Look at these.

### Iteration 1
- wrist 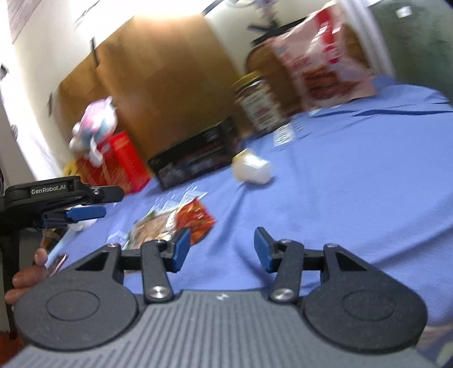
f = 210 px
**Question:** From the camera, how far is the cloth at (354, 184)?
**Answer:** It's roughly 19 centimetres from the lens.


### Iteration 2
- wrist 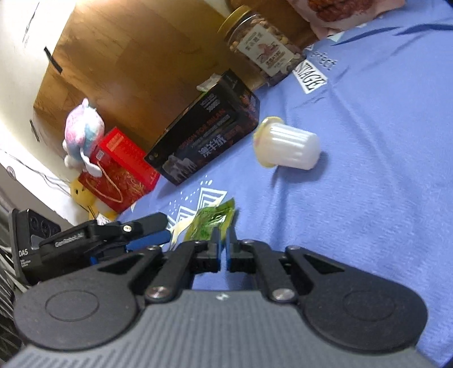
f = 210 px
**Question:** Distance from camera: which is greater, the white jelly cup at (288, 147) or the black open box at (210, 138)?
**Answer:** The black open box is deeper.

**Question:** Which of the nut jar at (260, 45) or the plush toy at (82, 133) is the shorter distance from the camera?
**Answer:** The nut jar is the nearer one.


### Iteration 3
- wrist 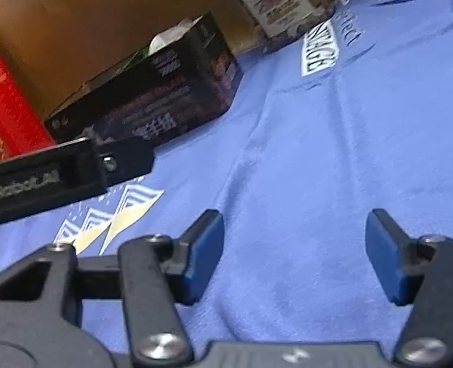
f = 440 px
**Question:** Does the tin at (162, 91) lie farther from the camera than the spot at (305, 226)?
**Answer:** yes

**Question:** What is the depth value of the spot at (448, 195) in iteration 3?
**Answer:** Depth: 19 centimetres.


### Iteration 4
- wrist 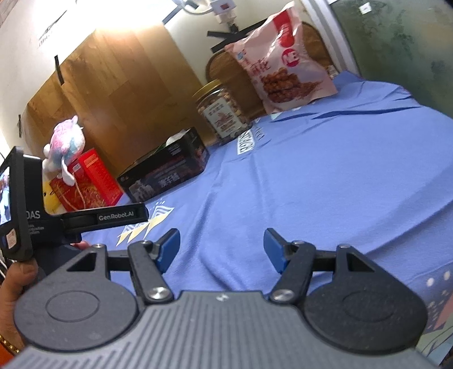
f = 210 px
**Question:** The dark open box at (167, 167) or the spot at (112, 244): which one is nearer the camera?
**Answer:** Closer: the spot at (112, 244)

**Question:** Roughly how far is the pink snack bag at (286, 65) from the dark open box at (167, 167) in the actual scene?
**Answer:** My estimate is 34 centimetres.

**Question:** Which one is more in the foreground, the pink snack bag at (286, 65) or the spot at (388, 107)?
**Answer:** Pretty sure it's the spot at (388, 107).

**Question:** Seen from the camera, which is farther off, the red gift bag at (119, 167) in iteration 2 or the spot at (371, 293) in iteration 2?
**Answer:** The red gift bag at (119, 167) in iteration 2 is farther.

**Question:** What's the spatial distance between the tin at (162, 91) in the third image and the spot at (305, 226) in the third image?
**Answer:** approx 24 centimetres

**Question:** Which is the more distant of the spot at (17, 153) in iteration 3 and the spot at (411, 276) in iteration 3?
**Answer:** It would be the spot at (17, 153) in iteration 3.

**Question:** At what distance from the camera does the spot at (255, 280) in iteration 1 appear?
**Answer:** 16 centimetres from the camera.

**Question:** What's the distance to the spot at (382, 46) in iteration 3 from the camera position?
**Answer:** Somewhere near 33 centimetres.

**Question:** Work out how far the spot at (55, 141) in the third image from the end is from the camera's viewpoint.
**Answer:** 62 centimetres from the camera.

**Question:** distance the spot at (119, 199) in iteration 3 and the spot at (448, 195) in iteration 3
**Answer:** I get 29 centimetres.

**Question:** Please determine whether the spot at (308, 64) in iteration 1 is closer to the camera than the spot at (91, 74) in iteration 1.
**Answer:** yes

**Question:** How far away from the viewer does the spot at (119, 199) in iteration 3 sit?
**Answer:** Somewhere near 40 centimetres.

